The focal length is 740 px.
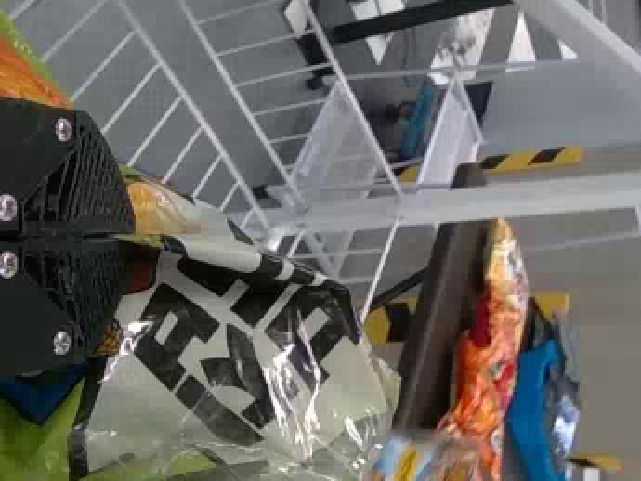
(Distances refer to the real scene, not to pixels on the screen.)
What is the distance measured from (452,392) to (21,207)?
1121 millimetres

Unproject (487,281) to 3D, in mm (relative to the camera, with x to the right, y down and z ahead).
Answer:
(317, 77, 1367)

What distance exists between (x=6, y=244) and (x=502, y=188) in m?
0.358

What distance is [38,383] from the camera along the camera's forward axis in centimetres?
16.9

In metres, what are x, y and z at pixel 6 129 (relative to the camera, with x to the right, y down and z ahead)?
(-0.056, -0.020, 0.135)

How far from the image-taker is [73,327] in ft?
0.509

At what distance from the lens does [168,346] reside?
0.600 ft

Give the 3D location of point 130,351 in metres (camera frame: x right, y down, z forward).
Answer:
(-0.045, 0.027, 0.179)

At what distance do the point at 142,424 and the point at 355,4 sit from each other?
9.062 feet

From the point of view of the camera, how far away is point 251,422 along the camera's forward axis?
182 mm

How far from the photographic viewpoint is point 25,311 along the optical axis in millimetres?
140

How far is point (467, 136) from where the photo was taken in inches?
89.14

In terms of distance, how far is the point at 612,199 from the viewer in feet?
1.346

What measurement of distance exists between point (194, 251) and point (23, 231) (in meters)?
0.049

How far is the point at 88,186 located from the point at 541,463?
156.0 centimetres

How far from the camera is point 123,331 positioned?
0.180 metres

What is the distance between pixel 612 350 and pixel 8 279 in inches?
75.93

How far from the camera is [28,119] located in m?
0.140
